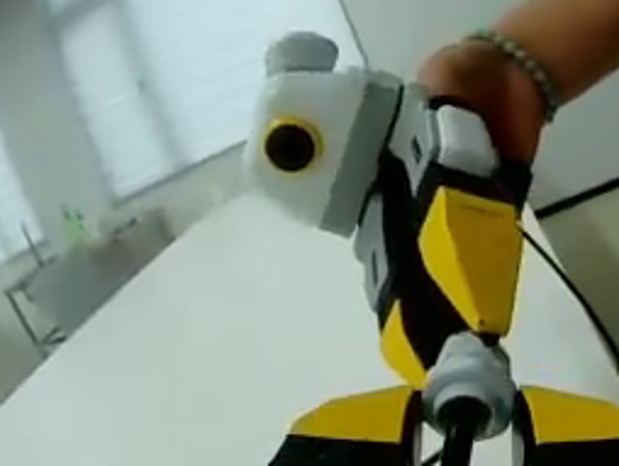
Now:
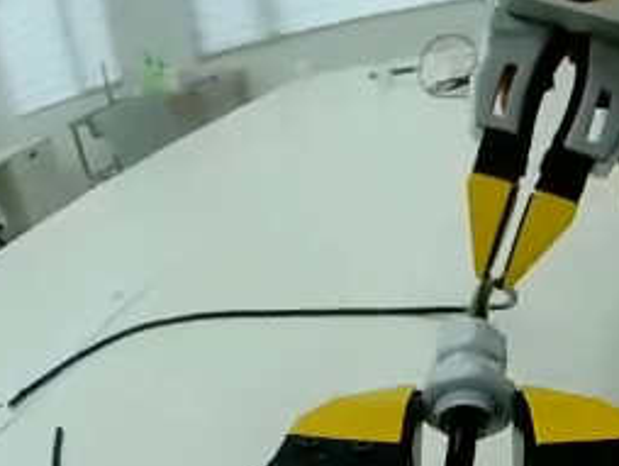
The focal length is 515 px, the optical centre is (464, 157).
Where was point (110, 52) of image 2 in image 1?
[28, 210]
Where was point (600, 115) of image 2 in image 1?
moved
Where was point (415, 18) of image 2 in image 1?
hidden
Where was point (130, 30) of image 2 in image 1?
[43, 185]
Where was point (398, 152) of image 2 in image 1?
[327, 273]
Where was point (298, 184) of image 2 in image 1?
[238, 327]
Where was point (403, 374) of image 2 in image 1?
out of view
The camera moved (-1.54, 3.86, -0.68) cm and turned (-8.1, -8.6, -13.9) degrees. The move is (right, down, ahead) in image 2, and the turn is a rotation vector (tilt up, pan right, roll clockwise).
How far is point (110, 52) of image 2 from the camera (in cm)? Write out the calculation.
Same point in image 1: (28, 210)
Lens distortion: too large to triangulate
Estimated depth ≈ 287.5 cm
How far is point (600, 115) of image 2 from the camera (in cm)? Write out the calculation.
Same point in image 1: it moved, so can't triangulate
Estimated depth ≈ 24.4 cm
